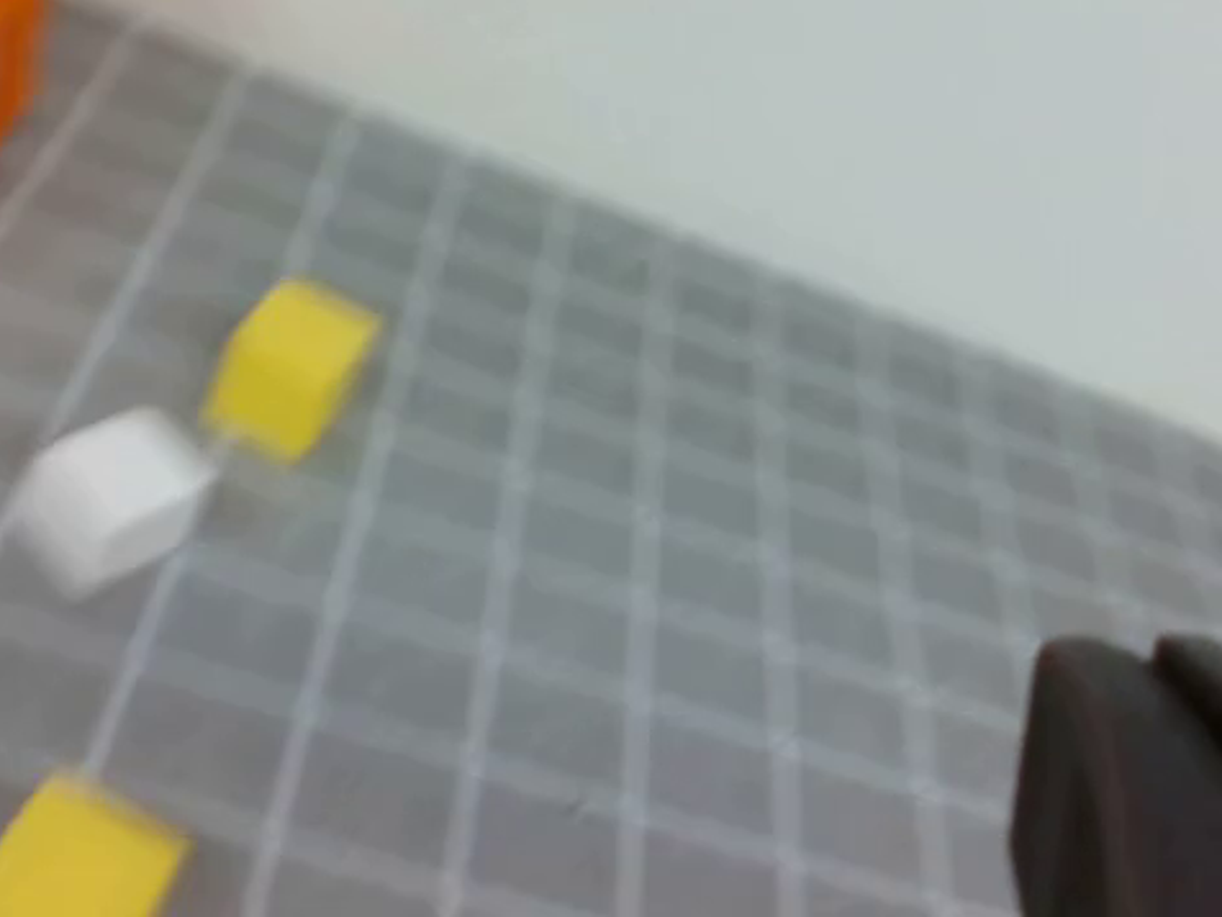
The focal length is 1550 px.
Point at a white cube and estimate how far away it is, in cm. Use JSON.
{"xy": [111, 494], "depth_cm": 45.9}
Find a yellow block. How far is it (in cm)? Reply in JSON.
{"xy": [78, 854], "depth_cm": 36.4}
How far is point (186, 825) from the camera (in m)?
0.423
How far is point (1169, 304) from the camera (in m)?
0.731
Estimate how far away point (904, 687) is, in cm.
56.5
